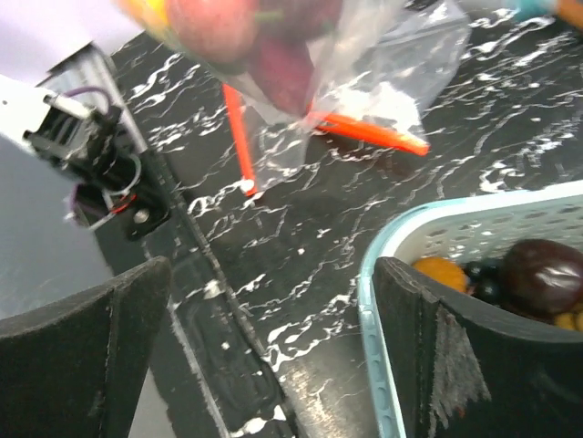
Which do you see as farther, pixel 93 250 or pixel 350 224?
pixel 93 250

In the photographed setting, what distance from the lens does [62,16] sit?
0.592 m

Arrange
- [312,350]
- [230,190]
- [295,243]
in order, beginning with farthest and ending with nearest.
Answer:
[230,190]
[295,243]
[312,350]

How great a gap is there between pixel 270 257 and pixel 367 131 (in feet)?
0.614

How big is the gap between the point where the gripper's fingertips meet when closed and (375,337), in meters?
0.101

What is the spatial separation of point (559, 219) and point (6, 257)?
68.7 cm

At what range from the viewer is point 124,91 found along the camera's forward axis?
59.4cm

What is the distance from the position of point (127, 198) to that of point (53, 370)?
47.5 centimetres

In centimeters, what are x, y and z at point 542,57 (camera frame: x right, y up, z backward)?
(30.9, 20.3, -43.8)

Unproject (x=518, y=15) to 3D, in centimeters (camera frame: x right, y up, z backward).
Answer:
(29.8, 27.2, -46.6)

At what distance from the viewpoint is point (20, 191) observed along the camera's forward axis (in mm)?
575

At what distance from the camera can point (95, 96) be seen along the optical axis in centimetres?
61.0

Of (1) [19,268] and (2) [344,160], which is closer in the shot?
(2) [344,160]

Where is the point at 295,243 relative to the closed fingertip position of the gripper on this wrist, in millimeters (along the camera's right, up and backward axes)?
(12, -8, -283)

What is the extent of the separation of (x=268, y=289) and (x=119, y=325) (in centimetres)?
32.5

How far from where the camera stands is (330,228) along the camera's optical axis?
0.429 metres

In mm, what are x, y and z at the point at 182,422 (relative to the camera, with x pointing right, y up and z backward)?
(-121, -221, -393)

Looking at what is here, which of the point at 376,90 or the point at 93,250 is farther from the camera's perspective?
the point at 93,250

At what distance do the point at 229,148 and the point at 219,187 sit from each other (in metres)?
0.060

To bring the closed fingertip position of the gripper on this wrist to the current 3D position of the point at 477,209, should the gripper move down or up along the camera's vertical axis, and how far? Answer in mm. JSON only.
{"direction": "up", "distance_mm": 25}

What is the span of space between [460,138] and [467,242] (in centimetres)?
19.8

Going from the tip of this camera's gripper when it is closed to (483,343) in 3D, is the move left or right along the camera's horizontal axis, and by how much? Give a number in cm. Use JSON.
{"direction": "right", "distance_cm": 4.6}

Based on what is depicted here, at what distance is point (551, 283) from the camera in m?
0.263

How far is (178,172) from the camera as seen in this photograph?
510 mm

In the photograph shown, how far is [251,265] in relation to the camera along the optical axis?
0.437m

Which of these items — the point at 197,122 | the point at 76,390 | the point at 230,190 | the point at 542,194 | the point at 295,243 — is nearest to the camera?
the point at 76,390

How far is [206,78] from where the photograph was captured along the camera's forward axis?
557mm
